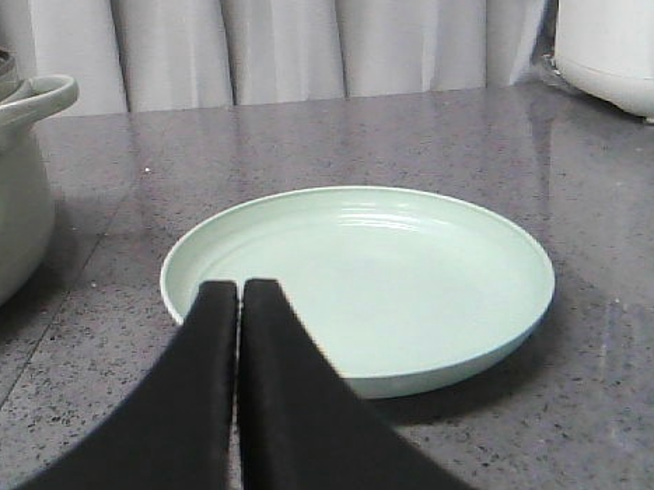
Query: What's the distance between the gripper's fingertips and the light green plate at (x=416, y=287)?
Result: approximately 27.3 cm
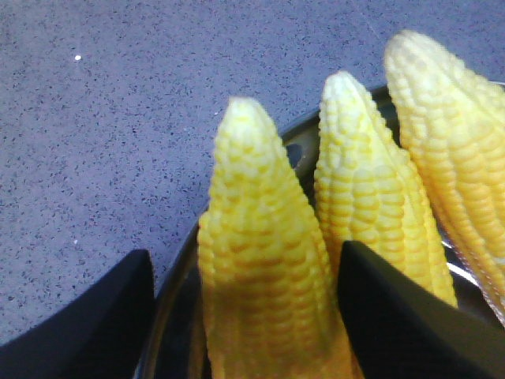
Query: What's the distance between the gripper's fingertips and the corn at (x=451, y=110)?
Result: approximately 8.4 cm
